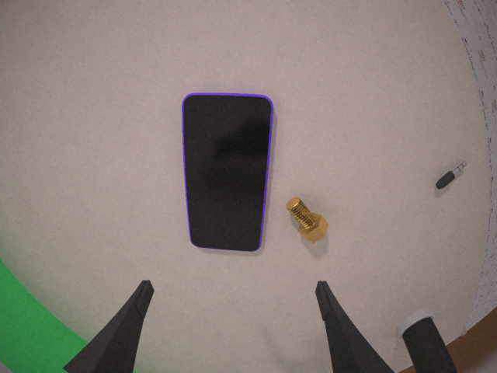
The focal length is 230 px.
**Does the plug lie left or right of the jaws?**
Right

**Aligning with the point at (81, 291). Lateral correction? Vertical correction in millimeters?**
Left 314 millimetres / down 226 millimetres

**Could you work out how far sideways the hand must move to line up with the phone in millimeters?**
Left 11 millimetres

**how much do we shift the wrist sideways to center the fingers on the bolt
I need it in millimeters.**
Right 65 millimetres

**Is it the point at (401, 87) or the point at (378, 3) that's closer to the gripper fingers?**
The point at (401, 87)

